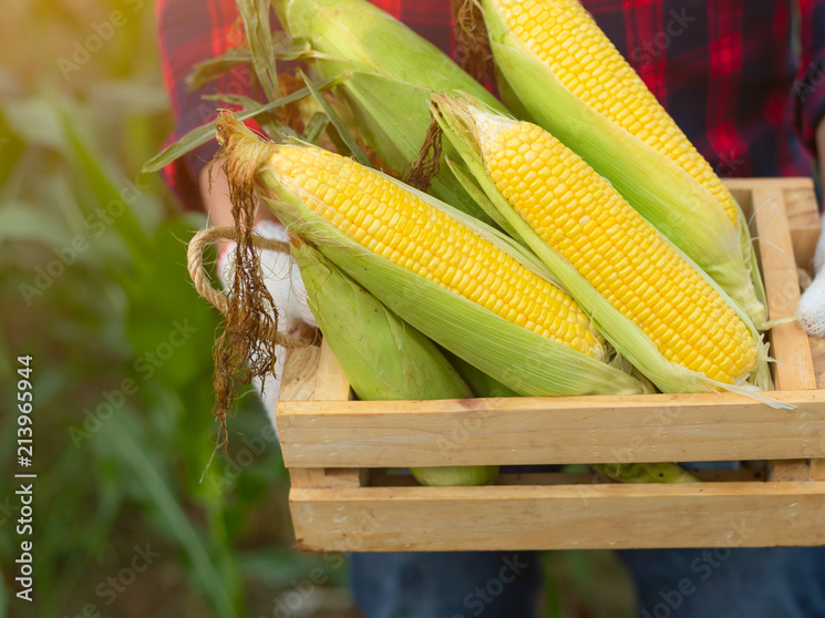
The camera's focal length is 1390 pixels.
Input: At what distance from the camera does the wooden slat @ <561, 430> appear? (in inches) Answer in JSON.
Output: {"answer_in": 28.0}
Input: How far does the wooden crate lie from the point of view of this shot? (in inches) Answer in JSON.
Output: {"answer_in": 28.0}
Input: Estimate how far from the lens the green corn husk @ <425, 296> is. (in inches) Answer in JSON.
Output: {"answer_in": 28.1}
